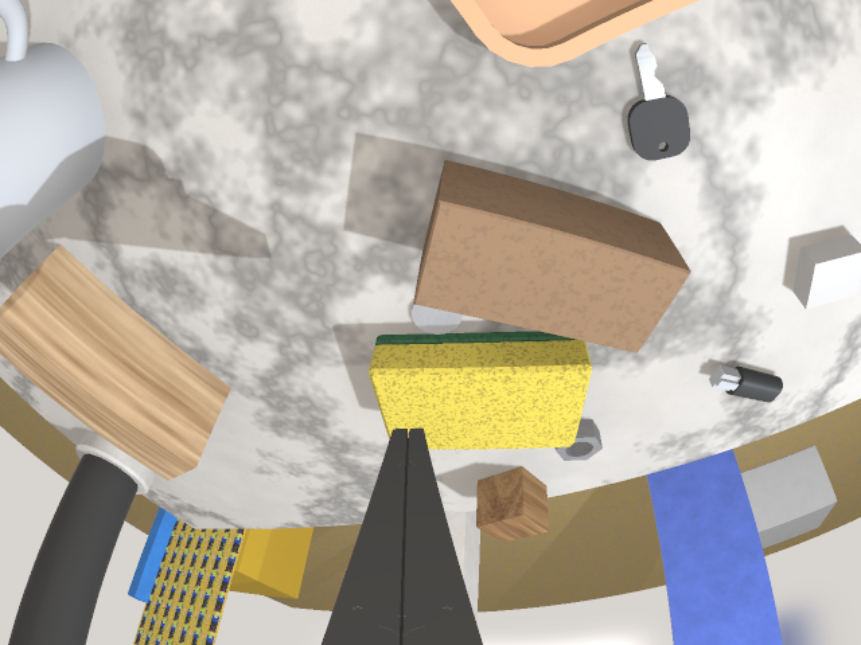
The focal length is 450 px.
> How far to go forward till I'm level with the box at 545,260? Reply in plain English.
The box at 545,260 is 37 mm ahead.
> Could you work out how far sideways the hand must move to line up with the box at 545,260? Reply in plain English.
Probably 44 mm to the right.
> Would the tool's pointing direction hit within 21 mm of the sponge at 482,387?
no
